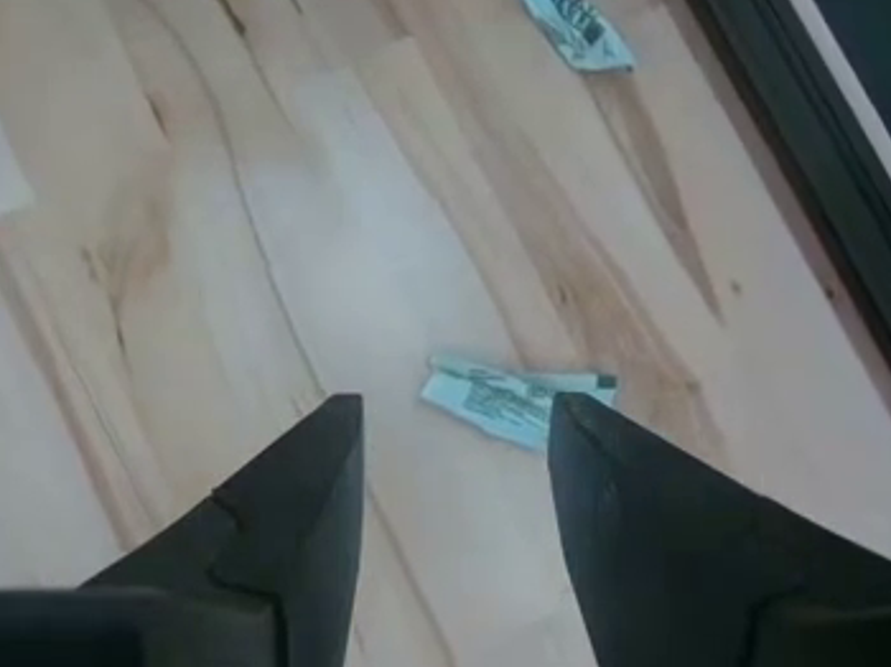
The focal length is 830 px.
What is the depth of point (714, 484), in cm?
7.8
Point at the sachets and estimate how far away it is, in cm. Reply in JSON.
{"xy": [515, 403], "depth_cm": 24.8}
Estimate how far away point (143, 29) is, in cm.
26.3
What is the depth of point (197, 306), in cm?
25.2
